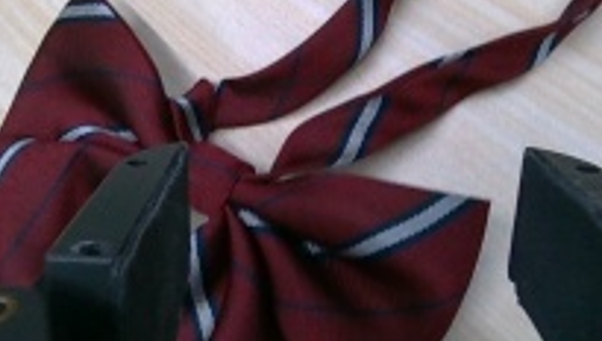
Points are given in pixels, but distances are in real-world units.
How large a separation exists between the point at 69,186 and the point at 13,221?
0.016 meters

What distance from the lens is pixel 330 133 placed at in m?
0.155

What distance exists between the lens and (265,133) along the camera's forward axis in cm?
17.2

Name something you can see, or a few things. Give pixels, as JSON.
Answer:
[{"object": "striped bow tie", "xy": [374, 274]}]

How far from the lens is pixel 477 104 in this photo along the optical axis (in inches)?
6.65

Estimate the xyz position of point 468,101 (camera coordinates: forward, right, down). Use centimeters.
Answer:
(16.9, 4.4, -1.8)

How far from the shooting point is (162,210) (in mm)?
84

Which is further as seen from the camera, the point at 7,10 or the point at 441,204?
the point at 7,10

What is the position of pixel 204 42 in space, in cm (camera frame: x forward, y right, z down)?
(18.3, -2.8, -3.7)

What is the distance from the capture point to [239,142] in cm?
17.2

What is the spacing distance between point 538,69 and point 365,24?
48 millimetres

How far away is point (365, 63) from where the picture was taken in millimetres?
176

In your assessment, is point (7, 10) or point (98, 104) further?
point (7, 10)

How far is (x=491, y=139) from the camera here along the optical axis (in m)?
0.165

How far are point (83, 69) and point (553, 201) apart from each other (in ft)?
0.407

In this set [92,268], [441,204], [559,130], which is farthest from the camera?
[559,130]

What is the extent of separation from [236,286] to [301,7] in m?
0.084

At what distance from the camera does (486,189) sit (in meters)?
0.161
